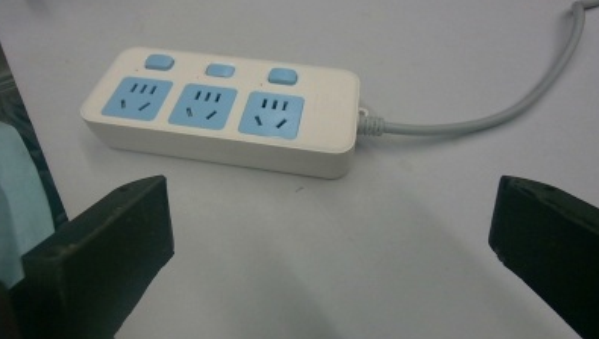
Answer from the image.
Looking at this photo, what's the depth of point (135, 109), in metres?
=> 0.196 metres.
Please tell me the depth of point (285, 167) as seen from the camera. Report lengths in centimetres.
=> 19.9 centimetres.
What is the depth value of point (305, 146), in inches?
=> 7.2 inches.
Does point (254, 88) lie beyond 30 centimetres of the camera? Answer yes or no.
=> No.
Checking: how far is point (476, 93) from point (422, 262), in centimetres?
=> 14.5 centimetres.
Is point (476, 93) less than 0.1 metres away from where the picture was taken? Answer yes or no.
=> No.
